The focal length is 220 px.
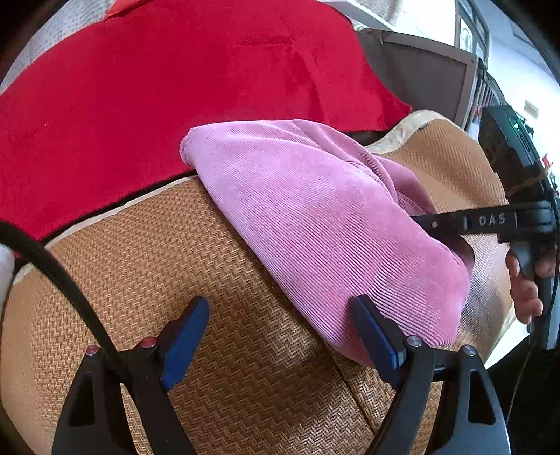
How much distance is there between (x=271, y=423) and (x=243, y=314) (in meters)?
0.102

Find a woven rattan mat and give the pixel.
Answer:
(224, 245)

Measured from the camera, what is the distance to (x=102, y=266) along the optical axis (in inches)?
8.03

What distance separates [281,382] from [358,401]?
6.9 cm

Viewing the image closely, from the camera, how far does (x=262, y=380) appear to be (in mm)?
148

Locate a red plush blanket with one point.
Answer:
(174, 77)

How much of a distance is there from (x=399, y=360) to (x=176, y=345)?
0.093m

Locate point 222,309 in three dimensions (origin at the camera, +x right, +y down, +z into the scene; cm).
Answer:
(-5.2, 6.4, 18.6)

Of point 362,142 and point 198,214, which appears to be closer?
point 198,214

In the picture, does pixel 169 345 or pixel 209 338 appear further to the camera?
pixel 209 338

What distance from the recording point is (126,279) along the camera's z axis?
0.659ft

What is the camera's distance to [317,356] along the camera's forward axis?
161mm

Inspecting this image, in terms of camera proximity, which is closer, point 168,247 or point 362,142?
point 168,247

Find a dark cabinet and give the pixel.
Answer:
(420, 66)

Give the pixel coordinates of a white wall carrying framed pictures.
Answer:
[470,25]

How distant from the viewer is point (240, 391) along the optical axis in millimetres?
140

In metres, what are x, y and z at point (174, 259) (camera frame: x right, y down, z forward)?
(-0.117, 0.022, 0.219)

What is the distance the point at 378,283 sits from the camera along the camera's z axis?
132 mm

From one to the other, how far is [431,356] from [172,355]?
0.106m

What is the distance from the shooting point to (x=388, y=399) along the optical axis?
13.0 centimetres

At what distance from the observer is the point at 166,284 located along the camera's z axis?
0.200 metres
